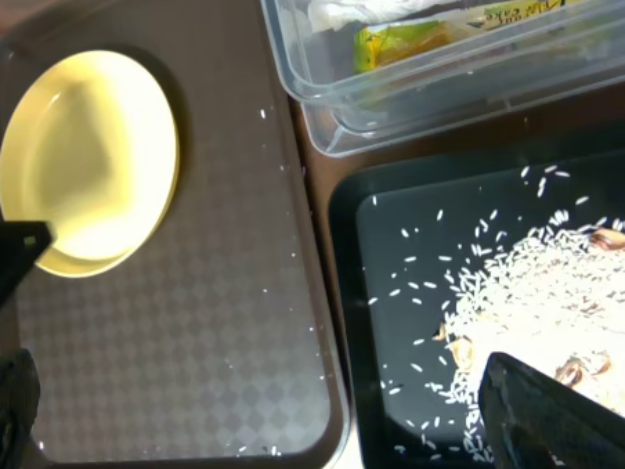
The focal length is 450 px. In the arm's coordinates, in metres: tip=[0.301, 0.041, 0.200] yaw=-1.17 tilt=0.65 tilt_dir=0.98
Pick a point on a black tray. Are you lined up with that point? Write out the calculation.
Black tray: at (390, 198)
Where the gripper would land if lowered vertically: (379, 313)
Error right in the image ≈ 0.009 m
Error up in the image ≈ 0.072 m
Image right, in the arm's axes = (cos(yaw), sin(yaw)) = (cos(-1.17), sin(-1.17)) = (0.390, -0.921)
Image up, in the arm's axes = (-sin(yaw), cos(yaw)) = (0.921, 0.390)
Move = error right × image right + error up × image up = 0.009 × (0.390, -0.921) + 0.072 × (0.921, 0.390) = (0.070, 0.020) m
Goal = tip + move = (0.301, 0.041) + (0.070, 0.020) = (0.371, 0.061) m
Length of the move = √(0.070² + 0.020²) = 0.073 m
Lined up (within 0.02 m)? 0.073 ≥ 0.02, so no
